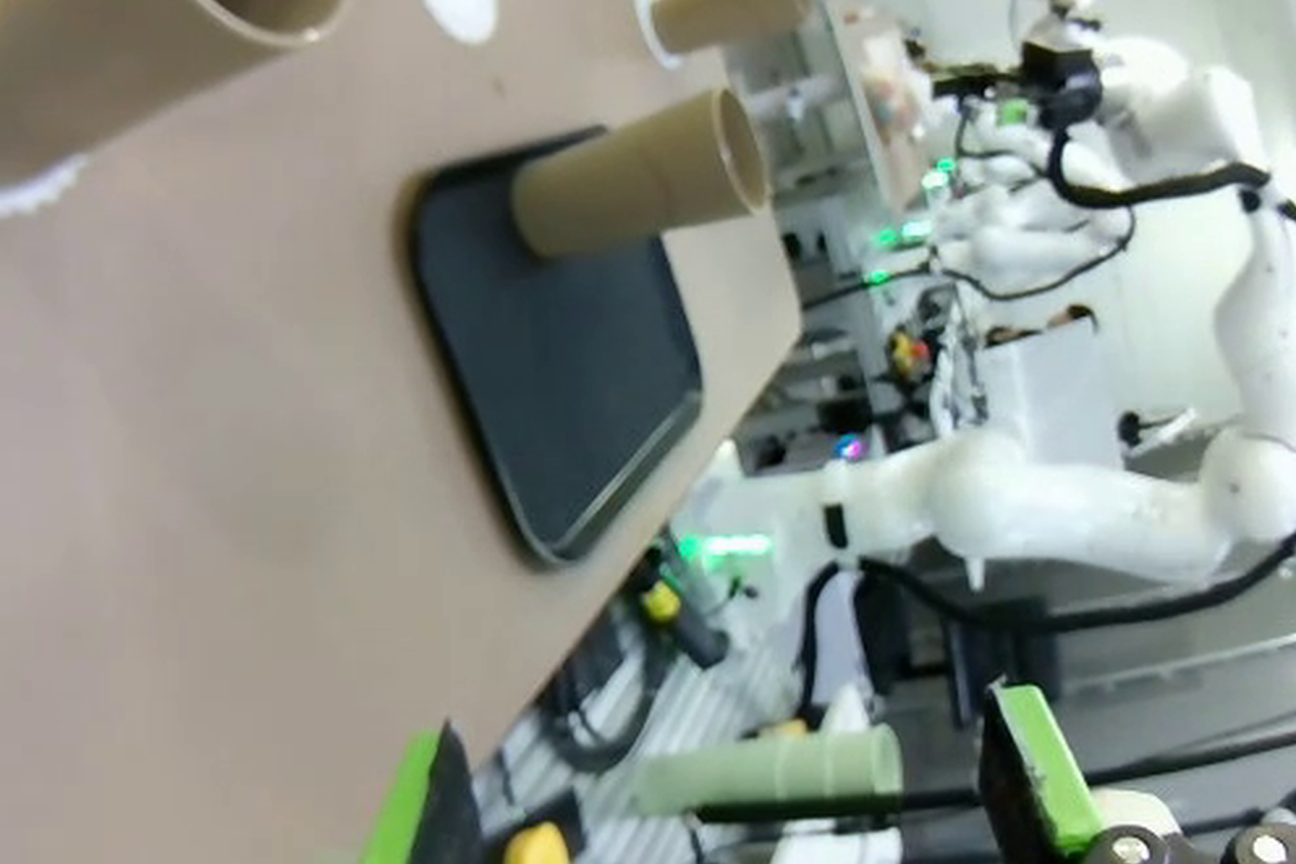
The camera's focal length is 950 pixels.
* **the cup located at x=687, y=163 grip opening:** 0.07 m.
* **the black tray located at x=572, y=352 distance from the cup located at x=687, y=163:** 0.17 m.
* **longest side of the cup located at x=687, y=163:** 0.17 m.
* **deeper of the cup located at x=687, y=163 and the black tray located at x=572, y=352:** The black tray.
